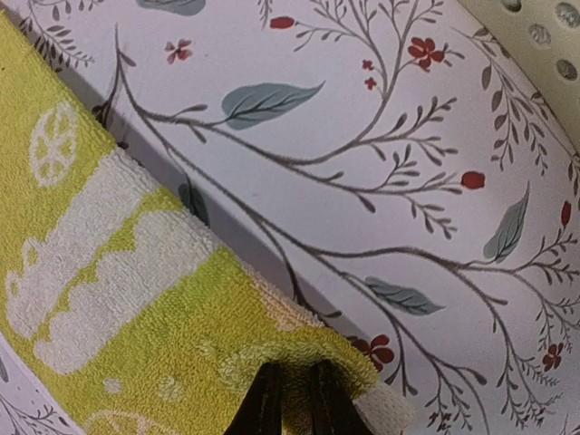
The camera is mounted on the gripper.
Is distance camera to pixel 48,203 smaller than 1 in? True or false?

false

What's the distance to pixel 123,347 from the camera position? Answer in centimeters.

9.2

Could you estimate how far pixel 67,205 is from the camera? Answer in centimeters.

9.2

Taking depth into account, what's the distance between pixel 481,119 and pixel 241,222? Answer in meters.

0.090

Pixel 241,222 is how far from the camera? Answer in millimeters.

95

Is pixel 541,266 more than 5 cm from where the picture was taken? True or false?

true

